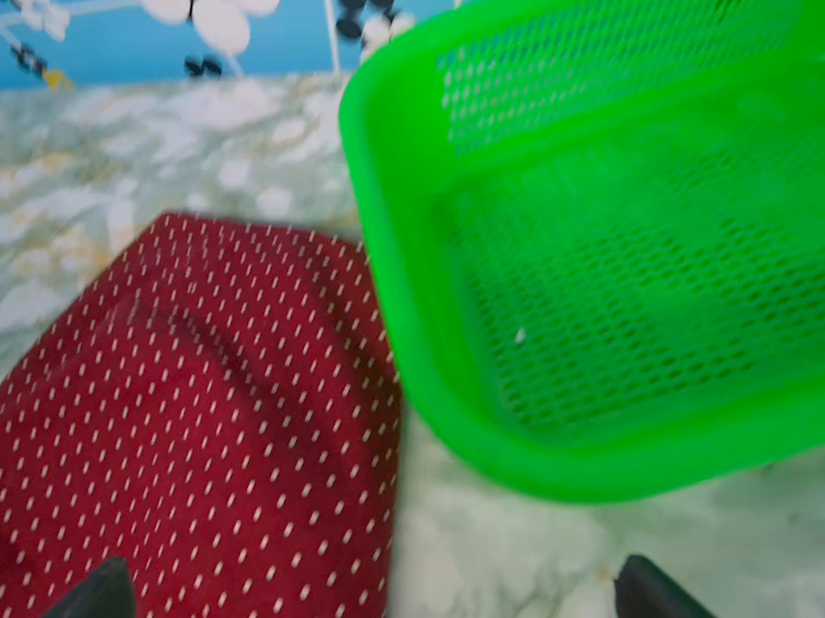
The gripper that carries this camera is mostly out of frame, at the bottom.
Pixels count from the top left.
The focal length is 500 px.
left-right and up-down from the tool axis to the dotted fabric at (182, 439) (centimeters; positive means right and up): -11, -12
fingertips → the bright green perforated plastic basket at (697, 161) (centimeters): 36
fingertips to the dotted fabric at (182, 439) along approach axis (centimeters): 18
